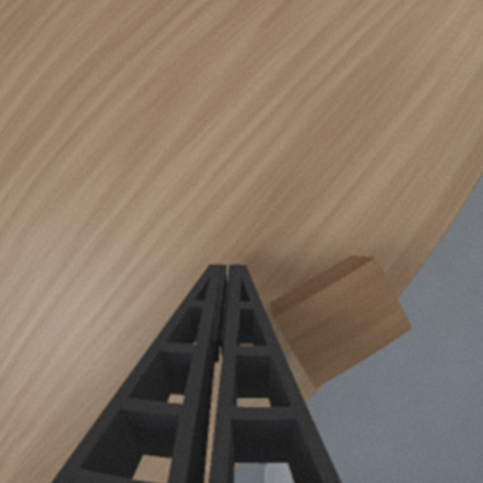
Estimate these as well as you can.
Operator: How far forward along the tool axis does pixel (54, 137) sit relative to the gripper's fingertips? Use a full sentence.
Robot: The forward offset of pixel (54, 137) from the gripper's fingertips along the approach axis is 0.045m.
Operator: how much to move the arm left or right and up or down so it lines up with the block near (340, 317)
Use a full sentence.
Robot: Aiming the tool tip at the block near (340, 317) without moving forward requires 0.039m to the right and 0.001m down.
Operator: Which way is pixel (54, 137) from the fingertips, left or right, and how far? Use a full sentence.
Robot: Measured sideways from the fingers, the position of pixel (54, 137) is 0.089m to the left.
